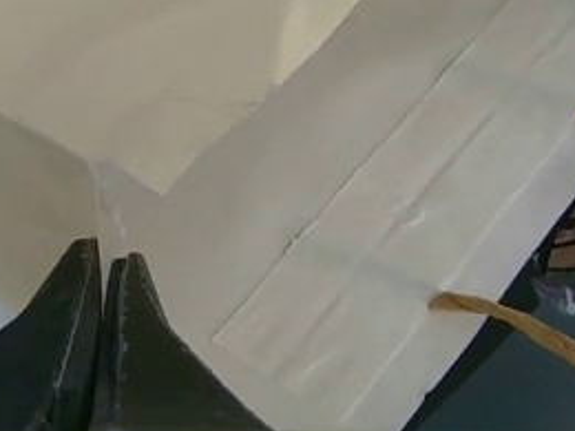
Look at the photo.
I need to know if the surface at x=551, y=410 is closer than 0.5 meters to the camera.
nope
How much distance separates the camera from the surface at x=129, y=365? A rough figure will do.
about 0.09 meters
